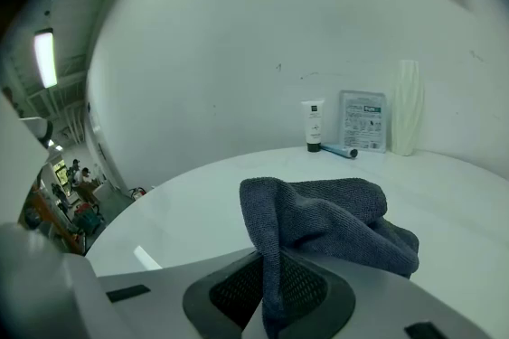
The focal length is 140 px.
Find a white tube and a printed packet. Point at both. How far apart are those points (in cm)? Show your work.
White tube: at (311, 127), depth ≈ 28.0 cm
Printed packet: at (361, 121), depth ≈ 27.3 cm
Gap in the image plane ≈ 12.5 cm
Depth gap = 28.0 − 27.3 = 0.7 cm
Distance = √(gap in the image plane² + depth gap²) = √(12.5² + 0.7²) = 12.5 cm
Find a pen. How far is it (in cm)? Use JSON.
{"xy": [339, 148], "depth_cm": 27.2}
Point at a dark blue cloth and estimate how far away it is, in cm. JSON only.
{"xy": [332, 215], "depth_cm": 10.1}
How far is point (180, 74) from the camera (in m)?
0.37
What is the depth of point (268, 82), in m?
0.32
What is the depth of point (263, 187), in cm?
10.5
